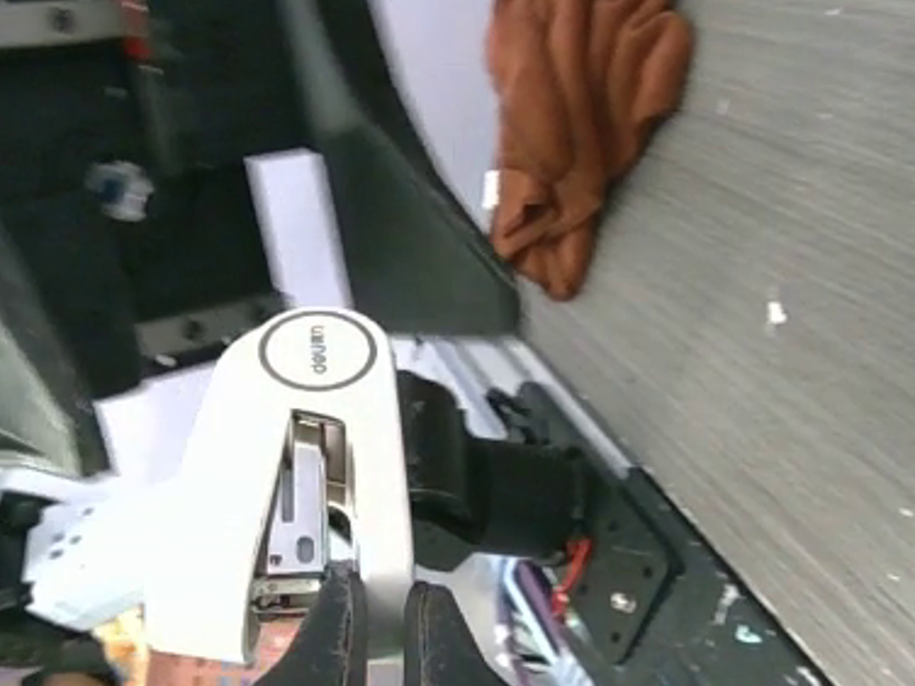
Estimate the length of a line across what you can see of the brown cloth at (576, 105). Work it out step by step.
Real size ≈ 9.5 cm
Edge pixels: (501, 108), (678, 103)
Apparent size = sqrt((678 - 501)^2 + (108 - 103)^2) = 177 px
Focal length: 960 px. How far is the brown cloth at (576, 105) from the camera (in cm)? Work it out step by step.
Depth = focal length * real size / apparent size = 960 * 9.5 / 177 = 51.5 cm
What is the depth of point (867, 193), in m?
0.368
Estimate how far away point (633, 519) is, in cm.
47.1
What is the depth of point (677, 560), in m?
0.444
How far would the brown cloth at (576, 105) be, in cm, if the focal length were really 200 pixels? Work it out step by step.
Depth = focal length * real size / apparent size = 200 * 9.5 / 177 = 10.7 cm
